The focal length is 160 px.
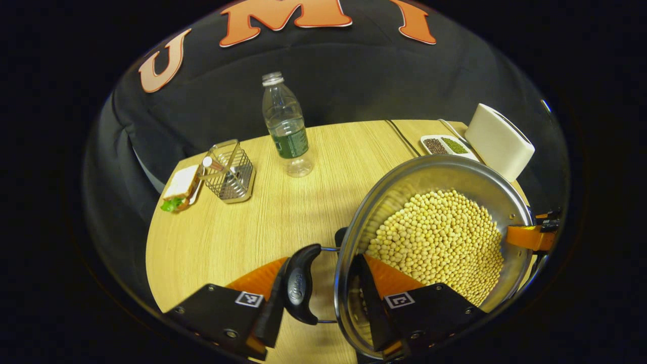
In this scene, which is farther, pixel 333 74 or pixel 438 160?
pixel 333 74

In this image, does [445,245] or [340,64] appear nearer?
[445,245]

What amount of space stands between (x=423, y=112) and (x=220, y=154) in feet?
1.963

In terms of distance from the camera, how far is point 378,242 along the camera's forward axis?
0.163m

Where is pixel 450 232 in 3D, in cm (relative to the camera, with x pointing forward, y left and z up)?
(15.6, -17.0, -7.2)

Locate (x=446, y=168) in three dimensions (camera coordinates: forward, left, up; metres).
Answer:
(0.170, -0.165, 0.025)

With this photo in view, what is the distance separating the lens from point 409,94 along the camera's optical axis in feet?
1.209

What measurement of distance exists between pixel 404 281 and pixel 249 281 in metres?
0.110

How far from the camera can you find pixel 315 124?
0.468m

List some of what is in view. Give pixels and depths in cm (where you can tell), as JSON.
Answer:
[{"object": "steel pot", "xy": [435, 237], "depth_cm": 15.8}, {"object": "black handle", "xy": [298, 282], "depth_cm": 9.4}, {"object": "plate", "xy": [194, 193], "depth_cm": 29.5}, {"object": "plastic bottle", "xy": [285, 127], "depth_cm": 20.1}, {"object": "wire basket", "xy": [227, 172]}]

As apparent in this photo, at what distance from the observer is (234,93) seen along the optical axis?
0.351m

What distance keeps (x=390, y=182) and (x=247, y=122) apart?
475mm

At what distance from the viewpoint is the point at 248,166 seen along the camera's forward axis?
0.968 ft

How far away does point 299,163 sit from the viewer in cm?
25.7

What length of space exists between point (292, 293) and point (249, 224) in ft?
0.605

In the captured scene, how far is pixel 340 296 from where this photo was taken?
0.089 meters

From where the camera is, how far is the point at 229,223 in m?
0.246

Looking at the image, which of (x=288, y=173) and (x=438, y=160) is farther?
(x=288, y=173)
